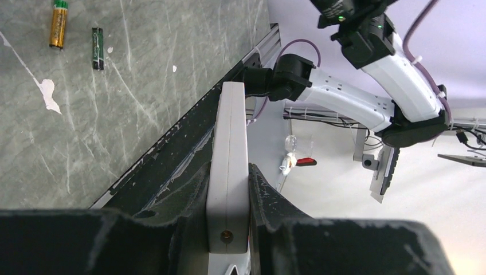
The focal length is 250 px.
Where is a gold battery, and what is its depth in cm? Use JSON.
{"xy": [59, 12], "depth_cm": 22.2}
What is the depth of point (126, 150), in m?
0.313
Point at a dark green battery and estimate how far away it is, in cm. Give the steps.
Pixel: (98, 61)
Endpoints: (97, 27), (98, 69)
Size in the image = √((98 − 97)² + (69 − 27)²) = 42 px
True size ≈ 4.3 cm
Depth = focal length × true size ÷ size in the image = 250 × 4.3 ÷ 42 = 25.6 cm
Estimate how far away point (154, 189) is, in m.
0.360
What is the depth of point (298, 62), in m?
0.495
